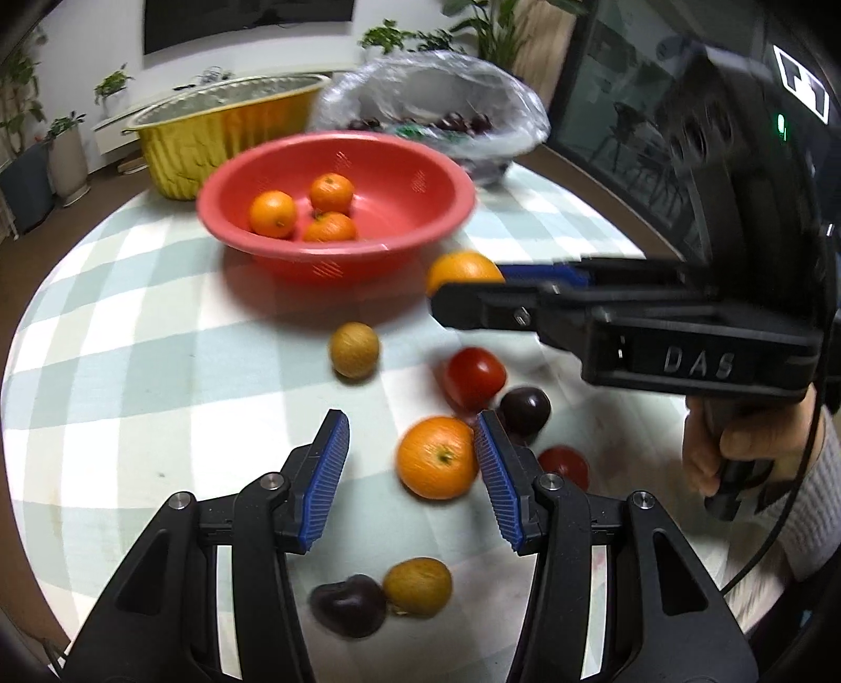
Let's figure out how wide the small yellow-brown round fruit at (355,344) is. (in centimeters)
Around 2.5 centimeters, I'd say.
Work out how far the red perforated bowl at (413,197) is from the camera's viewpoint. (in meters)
Depth: 0.265 meters.
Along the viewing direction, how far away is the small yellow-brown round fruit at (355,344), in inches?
6.3 inches or so.
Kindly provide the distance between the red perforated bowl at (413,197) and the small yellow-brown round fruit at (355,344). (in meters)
Looks like 0.167 meters.
